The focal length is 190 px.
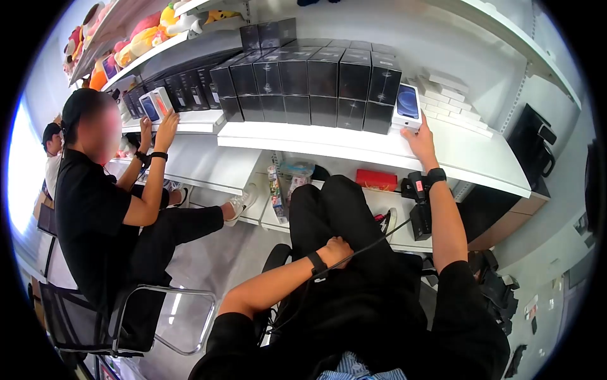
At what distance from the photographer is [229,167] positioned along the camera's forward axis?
0.917 m

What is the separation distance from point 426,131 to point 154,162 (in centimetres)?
90.1

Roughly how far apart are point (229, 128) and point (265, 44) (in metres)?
0.317

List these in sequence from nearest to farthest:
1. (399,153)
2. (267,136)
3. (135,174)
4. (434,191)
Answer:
(434,191), (399,153), (267,136), (135,174)

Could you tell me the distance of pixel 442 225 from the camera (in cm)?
29.8

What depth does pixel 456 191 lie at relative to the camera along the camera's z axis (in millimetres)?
1058

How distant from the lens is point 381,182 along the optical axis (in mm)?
1129

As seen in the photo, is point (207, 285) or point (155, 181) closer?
point (155, 181)

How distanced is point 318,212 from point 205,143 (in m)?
0.846

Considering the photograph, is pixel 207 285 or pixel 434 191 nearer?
pixel 434 191

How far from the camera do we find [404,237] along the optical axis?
942mm

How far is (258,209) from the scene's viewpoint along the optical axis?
1.130m

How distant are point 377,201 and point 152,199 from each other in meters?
1.191

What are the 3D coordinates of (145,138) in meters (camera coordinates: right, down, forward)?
(-0.734, -0.231, 0.642)

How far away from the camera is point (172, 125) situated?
606mm

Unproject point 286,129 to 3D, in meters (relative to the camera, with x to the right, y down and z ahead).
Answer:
(-0.054, -0.171, 0.548)

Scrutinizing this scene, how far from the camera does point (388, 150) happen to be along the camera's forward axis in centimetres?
48.0

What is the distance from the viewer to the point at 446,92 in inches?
19.26

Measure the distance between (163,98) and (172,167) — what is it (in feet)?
1.749

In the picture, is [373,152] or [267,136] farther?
[267,136]

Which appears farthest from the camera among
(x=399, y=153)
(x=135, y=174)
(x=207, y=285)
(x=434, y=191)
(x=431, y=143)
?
(x=207, y=285)

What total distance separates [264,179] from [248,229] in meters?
0.336

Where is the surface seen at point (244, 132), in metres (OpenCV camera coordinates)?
(-0.187, -0.170, 0.559)
